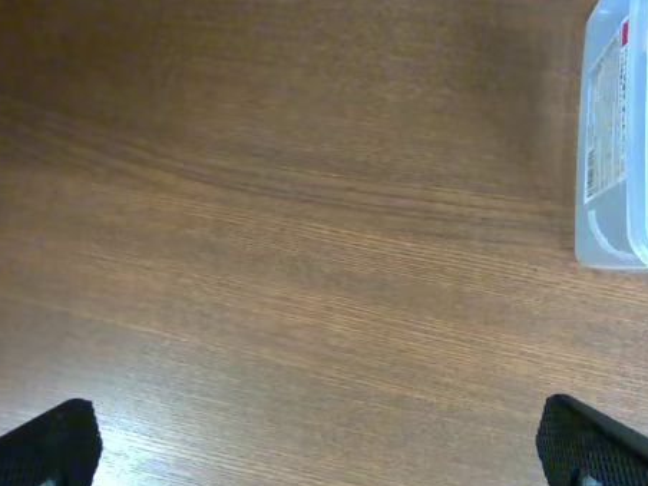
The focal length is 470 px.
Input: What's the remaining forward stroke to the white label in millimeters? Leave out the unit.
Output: 166
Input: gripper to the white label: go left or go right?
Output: right
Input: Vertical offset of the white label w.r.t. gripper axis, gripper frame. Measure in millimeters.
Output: up 29
